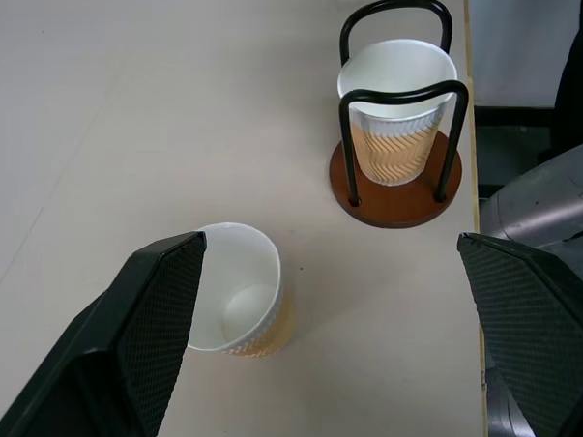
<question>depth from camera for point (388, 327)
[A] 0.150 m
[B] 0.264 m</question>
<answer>[B]</answer>
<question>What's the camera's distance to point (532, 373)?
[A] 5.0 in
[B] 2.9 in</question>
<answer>[B]</answer>
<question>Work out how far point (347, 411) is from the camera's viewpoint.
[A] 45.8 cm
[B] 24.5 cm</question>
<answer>[B]</answer>
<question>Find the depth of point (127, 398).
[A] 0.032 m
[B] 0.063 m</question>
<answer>[B]</answer>
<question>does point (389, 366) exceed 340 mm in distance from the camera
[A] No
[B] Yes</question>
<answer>[A]</answer>
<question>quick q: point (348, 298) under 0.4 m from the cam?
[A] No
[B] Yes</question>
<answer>[B]</answer>
